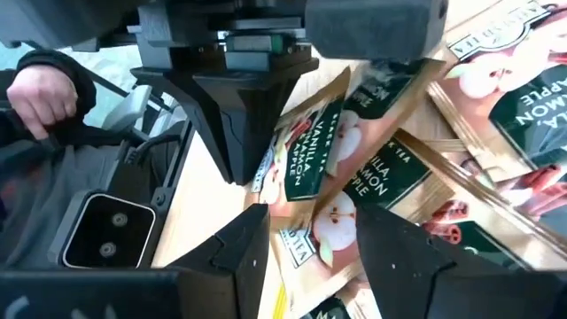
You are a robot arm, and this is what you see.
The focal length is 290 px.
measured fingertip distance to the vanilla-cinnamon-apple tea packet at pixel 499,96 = 0.081 metres
